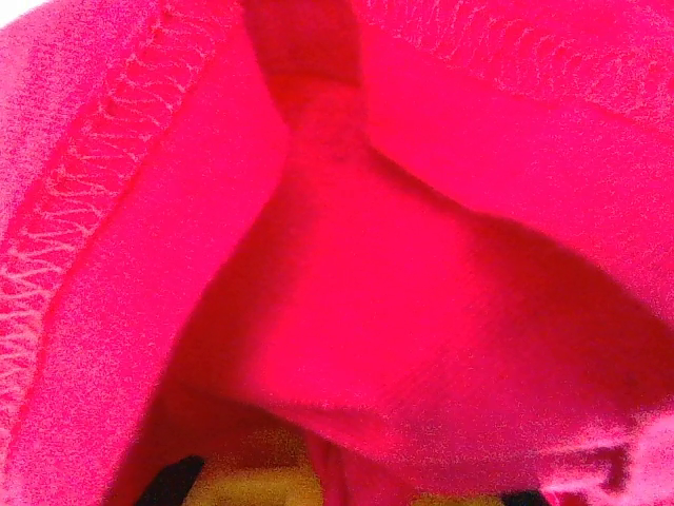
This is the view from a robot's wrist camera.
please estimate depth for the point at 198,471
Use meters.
Approx. 0.059 meters

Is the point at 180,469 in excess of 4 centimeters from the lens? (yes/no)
Yes

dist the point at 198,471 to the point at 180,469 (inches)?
Approx. 0.1 inches

